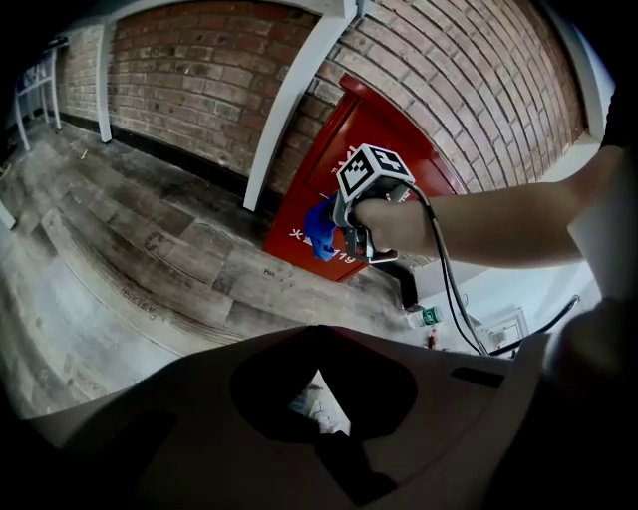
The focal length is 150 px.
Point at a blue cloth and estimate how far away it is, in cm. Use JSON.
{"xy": [320, 227], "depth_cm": 33.2}
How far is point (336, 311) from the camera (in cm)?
57.6
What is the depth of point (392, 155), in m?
0.18
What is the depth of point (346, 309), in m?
0.60
